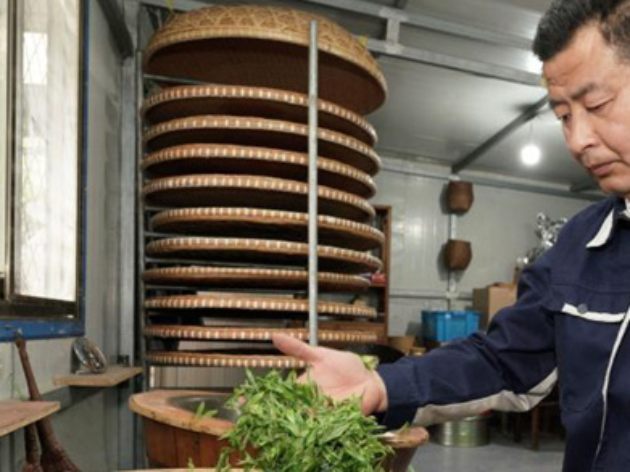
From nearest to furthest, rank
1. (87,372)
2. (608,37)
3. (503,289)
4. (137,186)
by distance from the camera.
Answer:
(608,37) → (87,372) → (137,186) → (503,289)

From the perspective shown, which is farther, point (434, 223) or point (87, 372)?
point (434, 223)

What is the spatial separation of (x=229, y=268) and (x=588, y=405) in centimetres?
174

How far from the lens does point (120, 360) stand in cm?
401

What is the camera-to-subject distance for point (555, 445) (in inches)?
273

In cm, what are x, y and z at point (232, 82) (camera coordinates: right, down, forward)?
(-38, -74, 339)

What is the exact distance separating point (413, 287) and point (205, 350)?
22.4 feet

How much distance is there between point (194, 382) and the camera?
309 cm

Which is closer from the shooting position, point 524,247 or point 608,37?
point 608,37

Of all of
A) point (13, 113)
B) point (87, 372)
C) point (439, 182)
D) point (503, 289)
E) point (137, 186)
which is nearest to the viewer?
point (13, 113)

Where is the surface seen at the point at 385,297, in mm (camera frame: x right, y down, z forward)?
(965, 827, 8596)

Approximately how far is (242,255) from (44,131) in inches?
37.3

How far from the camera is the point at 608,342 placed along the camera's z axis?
1.29 meters

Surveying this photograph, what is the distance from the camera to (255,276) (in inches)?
109

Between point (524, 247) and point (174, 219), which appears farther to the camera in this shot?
point (524, 247)

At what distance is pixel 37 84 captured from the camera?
113 inches

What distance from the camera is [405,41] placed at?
5.73m

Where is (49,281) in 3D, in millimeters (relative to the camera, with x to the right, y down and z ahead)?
(-1118, 208, 2988)

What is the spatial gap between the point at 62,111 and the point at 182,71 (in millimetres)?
565

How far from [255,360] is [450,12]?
12.1 feet

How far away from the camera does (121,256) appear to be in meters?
4.09

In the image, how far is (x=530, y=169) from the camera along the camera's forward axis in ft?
31.7

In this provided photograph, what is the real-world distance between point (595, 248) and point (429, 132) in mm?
7021
